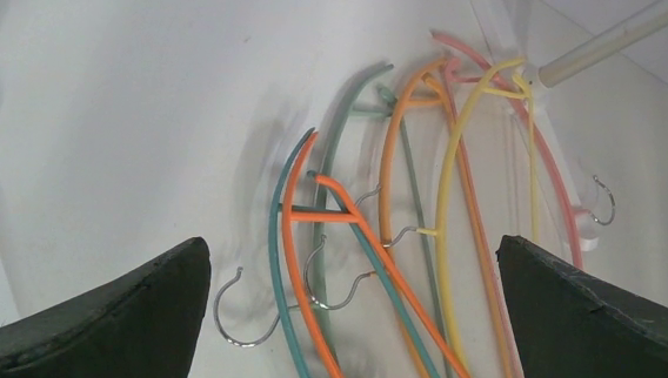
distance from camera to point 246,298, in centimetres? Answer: 37.2 centimetres
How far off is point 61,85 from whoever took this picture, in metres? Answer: 0.359 metres
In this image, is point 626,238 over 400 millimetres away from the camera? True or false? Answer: True
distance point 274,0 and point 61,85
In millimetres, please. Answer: 193 millimetres
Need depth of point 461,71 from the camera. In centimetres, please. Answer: 53.4 centimetres
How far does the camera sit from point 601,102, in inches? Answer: 25.1 inches
